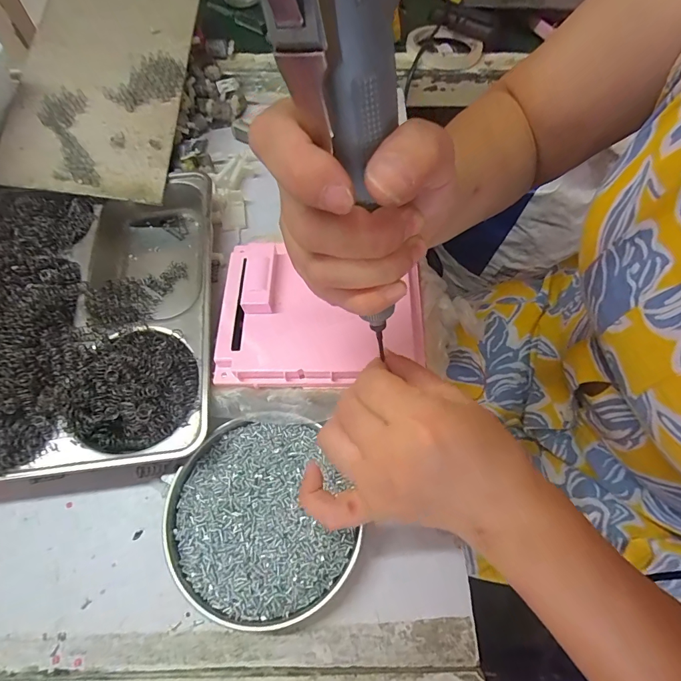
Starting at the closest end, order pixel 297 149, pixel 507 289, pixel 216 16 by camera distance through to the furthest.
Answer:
pixel 297 149, pixel 507 289, pixel 216 16

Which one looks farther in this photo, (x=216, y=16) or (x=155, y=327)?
(x=216, y=16)

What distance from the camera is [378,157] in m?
0.138

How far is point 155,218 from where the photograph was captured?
0.418m

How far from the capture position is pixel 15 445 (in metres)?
0.279

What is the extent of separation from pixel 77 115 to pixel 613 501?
62.6cm

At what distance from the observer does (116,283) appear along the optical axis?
37.8 centimetres

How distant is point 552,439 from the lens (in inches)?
15.54

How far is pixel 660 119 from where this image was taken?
0.227 m

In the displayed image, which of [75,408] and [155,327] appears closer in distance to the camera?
[75,408]

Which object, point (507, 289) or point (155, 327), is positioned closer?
point (155, 327)

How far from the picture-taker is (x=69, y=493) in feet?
0.999

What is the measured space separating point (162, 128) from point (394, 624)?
1.579 feet

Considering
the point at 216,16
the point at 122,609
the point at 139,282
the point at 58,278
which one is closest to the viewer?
the point at 122,609

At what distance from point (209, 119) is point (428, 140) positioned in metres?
0.439

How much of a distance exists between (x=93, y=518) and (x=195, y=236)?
0.882ft

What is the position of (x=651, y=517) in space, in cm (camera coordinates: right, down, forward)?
(26.6, 15.2, 34.3)

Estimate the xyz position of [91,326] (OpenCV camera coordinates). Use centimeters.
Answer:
(-19.8, -1.1, 31.8)

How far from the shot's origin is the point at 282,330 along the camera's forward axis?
0.309 metres

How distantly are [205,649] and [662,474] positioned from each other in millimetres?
345

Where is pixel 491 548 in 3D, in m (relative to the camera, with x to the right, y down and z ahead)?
(0.080, 0.111, 0.214)

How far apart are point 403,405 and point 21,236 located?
0.370 meters

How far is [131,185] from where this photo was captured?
1.267 ft
